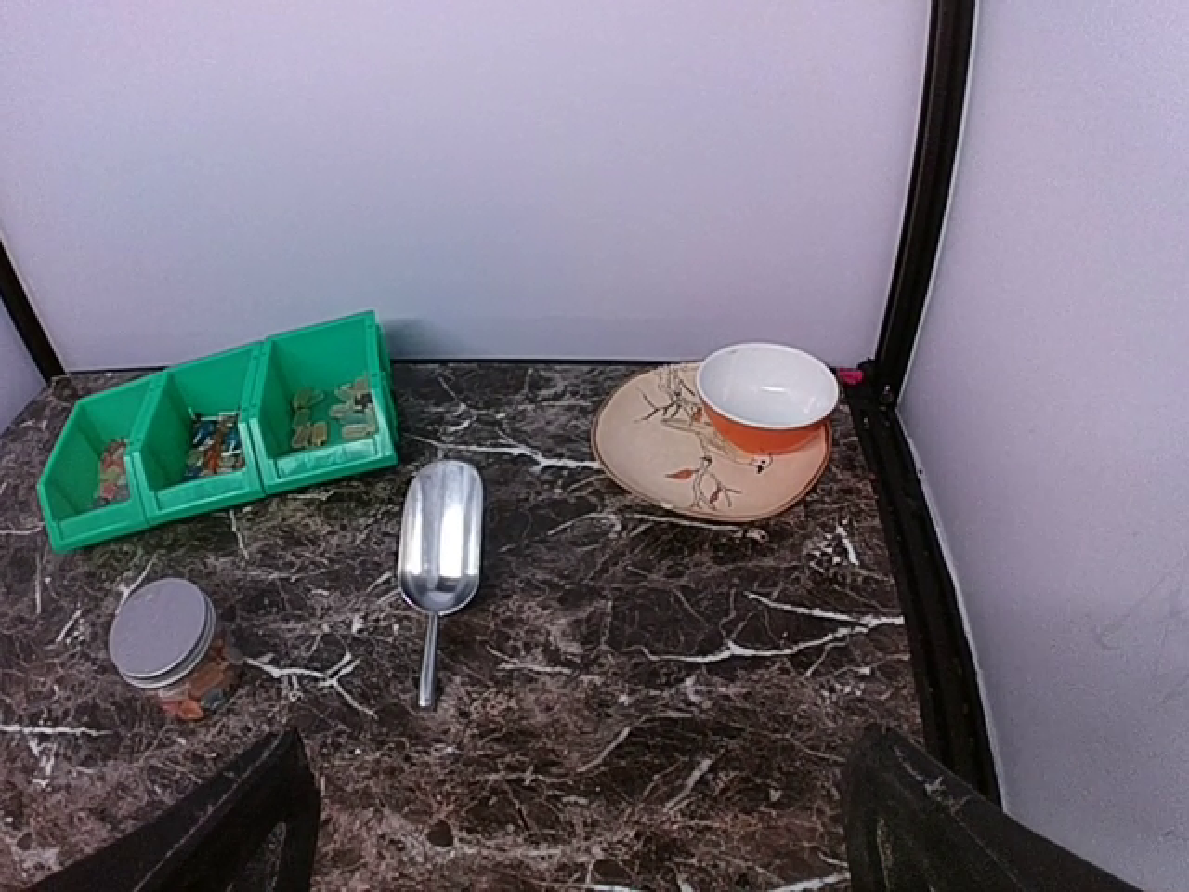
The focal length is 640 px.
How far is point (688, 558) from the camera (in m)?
0.461
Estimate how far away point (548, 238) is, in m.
0.602
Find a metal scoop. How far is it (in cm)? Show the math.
Location: (443, 502)
Opposite edges: (398, 582), (476, 587)
Size in pixels = √((476 − 398)² + (587 − 582)²) = 78 px
True size ≈ 5.4 cm
Depth = focal length × true size ÷ size in pixels = 640 × 5.4 ÷ 78 = 44.3 cm
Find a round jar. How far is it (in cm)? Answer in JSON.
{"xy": [171, 649], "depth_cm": 34.2}
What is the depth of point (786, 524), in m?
0.476
